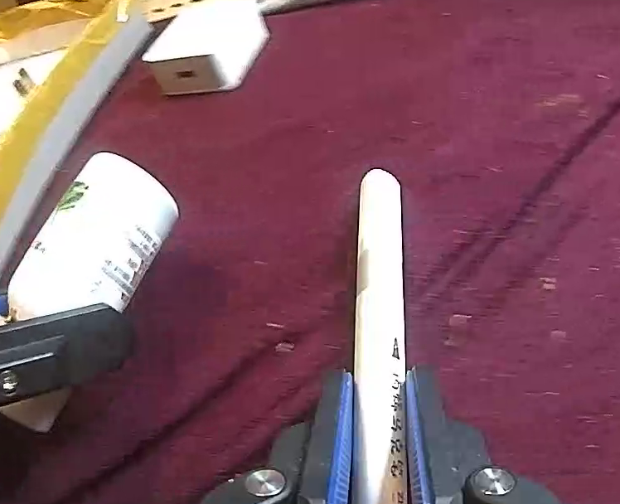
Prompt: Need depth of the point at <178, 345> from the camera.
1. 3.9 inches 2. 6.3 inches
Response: 2.

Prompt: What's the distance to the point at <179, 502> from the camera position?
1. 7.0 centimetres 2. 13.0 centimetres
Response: 2.

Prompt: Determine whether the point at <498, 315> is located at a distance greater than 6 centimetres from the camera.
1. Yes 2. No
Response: 1.

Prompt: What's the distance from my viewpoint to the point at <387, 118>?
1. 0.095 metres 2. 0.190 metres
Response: 2.

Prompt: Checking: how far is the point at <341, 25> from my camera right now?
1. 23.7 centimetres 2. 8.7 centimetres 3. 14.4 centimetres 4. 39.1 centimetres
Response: 1.

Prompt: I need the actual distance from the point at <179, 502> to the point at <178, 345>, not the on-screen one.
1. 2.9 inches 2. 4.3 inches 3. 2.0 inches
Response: 3.

